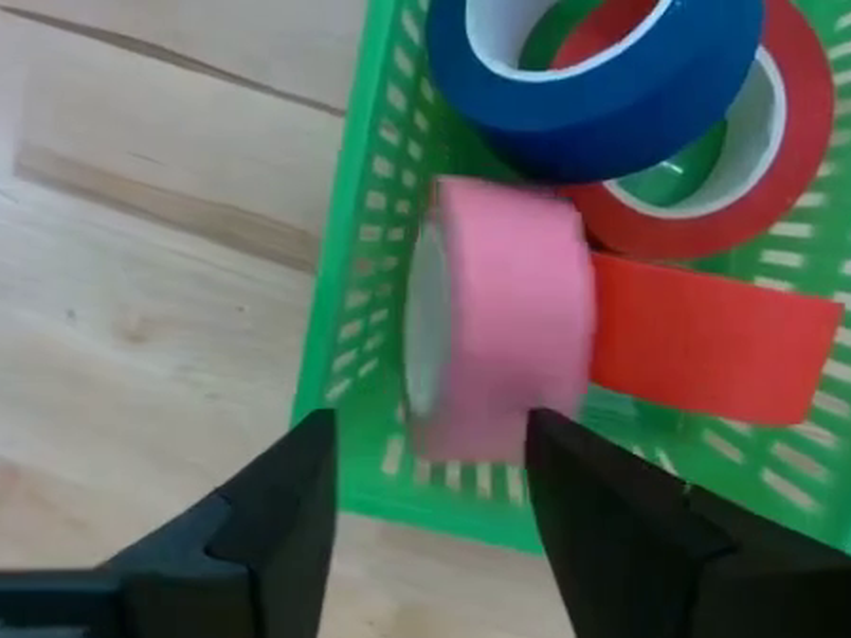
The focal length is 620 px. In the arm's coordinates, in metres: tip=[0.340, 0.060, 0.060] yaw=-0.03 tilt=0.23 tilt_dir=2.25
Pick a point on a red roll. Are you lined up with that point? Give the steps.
Red roll: at (713, 341)
Spot straight below the gripper: (460, 359)
Error right in the image ~ 0.046 m
Error up in the image ~ 0.017 m
Image right, in the arm's axes = (cos(yaw), sin(yaw)) = (cos(-0.03), sin(-0.03)) = (1.000, -0.030)
Image up, in the arm's axes = (-sin(yaw), cos(yaw)) = (0.030, 1.000)
Move = error right * image right + error up * image up = 0.046 * (1.000, -0.030) + 0.017 * (0.030, 1.000) = (0.047, 0.016) m
Goal = tip + move = (0.340, 0.060) + (0.047, 0.016) = (0.387, 0.076) m
Length of the move = sqrt(0.047**2 + 0.016**2) = 0.050 m
Lined up (within 0.02 m)? 0.050 >= 0.02, so no
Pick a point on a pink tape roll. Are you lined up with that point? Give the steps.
Pink tape roll: at (495, 341)
Spot straight below the gripper: (460, 359)
Error right in the image ~ 0.008 m
Error up in the image ~ 0.017 m
Image right, in the arm's axes = (cos(yaw), sin(yaw)) = (cos(-0.03), sin(-0.03)) = (1.000, -0.030)
Image up, in the arm's axes = (-sin(yaw), cos(yaw)) = (0.030, 1.000)
Move = error right * image right + error up * image up = 0.008 * (1.000, -0.030) + 0.017 * (0.030, 1.000) = (0.009, 0.017) m
Goal = tip + move = (0.340, 0.060) + (0.009, 0.017) = (0.349, 0.077) m
Length of the move = sqrt(0.009**2 + 0.017**2) = 0.019 m
Lined up (within 0.02 m)? 0.019 < 0.02, so yes
